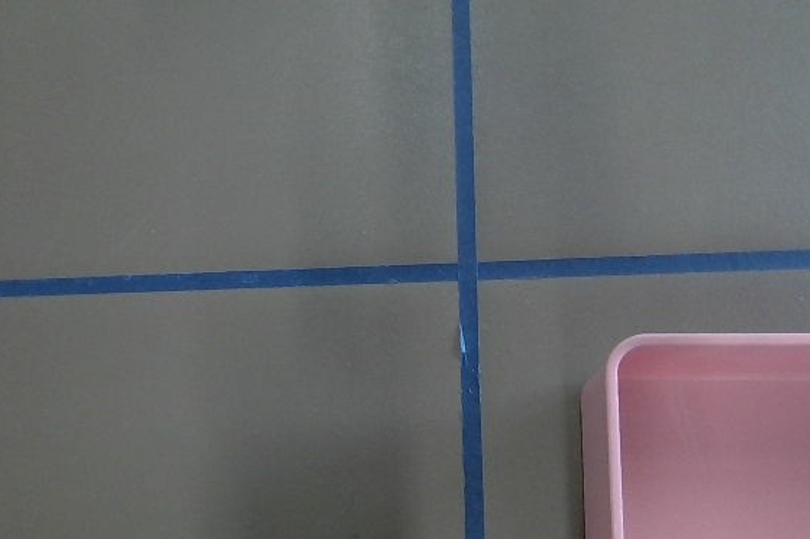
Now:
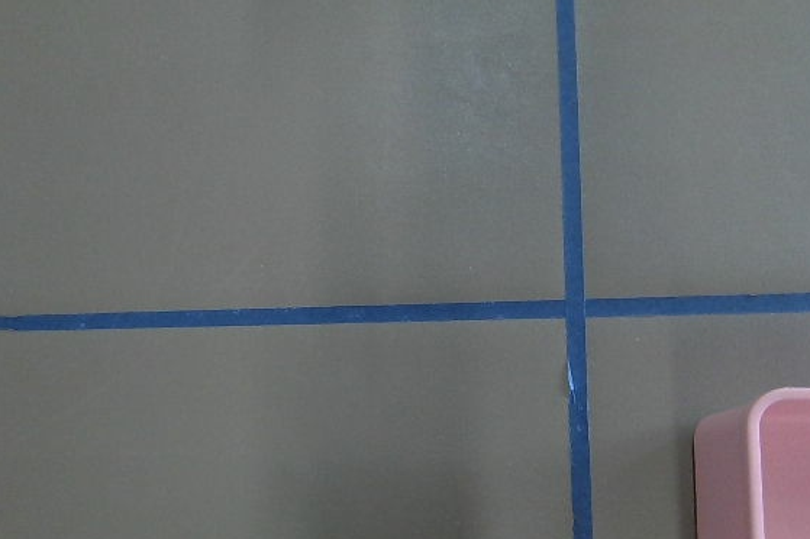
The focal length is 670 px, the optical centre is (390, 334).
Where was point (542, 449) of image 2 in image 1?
[435, 412]
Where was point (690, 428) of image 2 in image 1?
[577, 388]
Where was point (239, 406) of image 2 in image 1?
[130, 375]
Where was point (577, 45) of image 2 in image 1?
[470, 10]
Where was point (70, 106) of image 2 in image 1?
out of view
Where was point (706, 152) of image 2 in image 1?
[595, 117]
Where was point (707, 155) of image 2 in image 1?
[596, 120]
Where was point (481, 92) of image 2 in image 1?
[376, 55]
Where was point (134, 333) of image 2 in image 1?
[21, 302]
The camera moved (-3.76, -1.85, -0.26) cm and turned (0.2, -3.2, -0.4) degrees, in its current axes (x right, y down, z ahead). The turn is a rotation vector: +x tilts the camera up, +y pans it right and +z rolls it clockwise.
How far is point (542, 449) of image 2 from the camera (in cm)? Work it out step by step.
Same point in image 1: (435, 412)
Lens distortion: small
Without the rotation = (435, 412) rotated by (-0.2, 3.2, 0.4) degrees = (472, 415)
Shift in x = 472 - 542 = -70 px
Pixels from centre = 472 - 390 = 82 px
Depth = (focal length · move right - pixels from centre · move ahead) / shift = (670 · (-3.76) - 82 · (-0.26)) / (-70) = (-2519.2 - (-21.32)) / (-70) = -2497.88 / (-70) = 35.7 cm
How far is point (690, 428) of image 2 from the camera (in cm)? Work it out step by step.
Same point in image 1: (577, 388)
Lens distortion: small
Without the rotation = (577, 388) rotated by (-0.2, 3.2, 0.4) degrees = (618, 393)
Shift in x = 618 - 690 = -72 px
Pixels from centre = 618 - 390 = 228 px
Depth = (focal length · move right - pixels from centre · move ahead) / shift = (670 · (-3.76) - 228 · (-0.26)) / (-72) = (-2519.2 - (-59.28)) / (-72) = -2459.92 / (-72) = 34.2 cm
